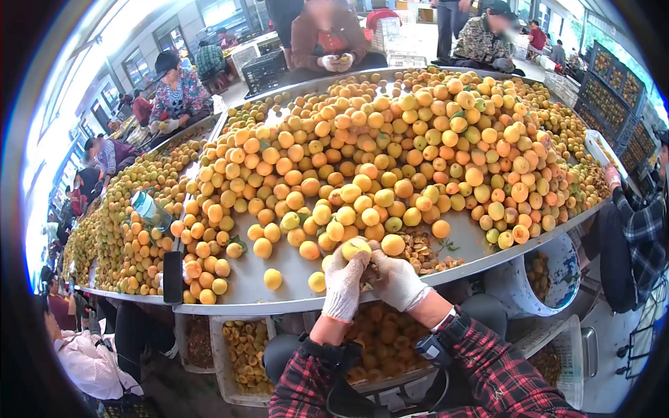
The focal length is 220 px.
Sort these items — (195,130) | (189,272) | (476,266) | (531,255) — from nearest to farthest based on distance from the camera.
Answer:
(476,266), (189,272), (531,255), (195,130)

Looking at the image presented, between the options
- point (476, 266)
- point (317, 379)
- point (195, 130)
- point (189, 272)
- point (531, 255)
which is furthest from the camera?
point (195, 130)

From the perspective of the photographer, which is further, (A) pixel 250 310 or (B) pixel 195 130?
(B) pixel 195 130

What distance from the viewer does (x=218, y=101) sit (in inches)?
66.86

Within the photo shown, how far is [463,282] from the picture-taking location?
0.772 m

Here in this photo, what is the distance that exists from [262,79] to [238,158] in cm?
148.6

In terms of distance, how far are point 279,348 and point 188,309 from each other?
0.328m

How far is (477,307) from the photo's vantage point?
35.9 centimetres

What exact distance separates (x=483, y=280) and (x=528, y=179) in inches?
23.14

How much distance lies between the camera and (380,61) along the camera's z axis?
1.061m

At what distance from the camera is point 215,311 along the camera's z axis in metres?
0.428

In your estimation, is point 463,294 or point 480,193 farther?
point 463,294

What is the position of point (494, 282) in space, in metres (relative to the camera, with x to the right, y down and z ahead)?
(0.562, 0.276, 0.691)

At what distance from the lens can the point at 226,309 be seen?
1.402 feet

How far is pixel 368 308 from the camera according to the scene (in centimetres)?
70.2

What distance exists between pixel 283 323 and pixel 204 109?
1567 mm

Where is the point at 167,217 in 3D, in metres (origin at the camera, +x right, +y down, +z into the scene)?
(-0.666, 0.015, 0.552)

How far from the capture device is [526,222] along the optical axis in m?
0.423

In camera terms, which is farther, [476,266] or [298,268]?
[298,268]

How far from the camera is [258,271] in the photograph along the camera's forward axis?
1.755ft

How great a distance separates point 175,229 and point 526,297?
1.110 metres

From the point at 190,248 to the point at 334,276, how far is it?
533 millimetres

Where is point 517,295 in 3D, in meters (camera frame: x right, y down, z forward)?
(0.510, 0.254, 0.487)
